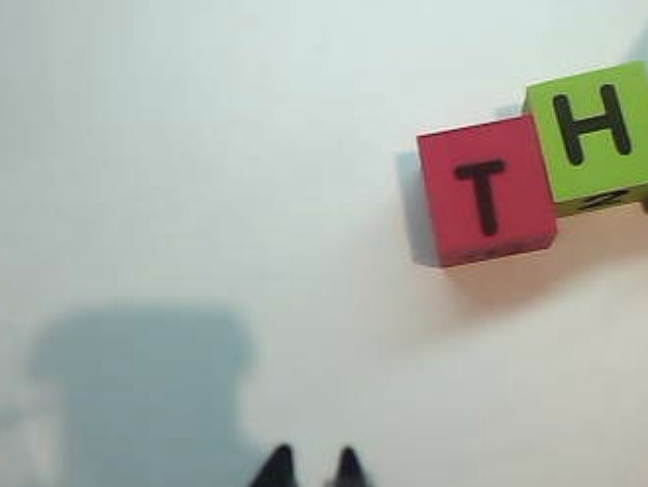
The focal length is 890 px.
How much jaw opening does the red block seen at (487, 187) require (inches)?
I'd put it at 2 inches.
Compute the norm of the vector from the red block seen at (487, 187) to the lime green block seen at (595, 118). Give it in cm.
Around 5 centimetres, point to point.
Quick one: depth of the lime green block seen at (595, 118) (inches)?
It's roughly 15 inches from the lens.
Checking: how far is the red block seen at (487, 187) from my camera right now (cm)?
It's roughly 37 centimetres from the lens.
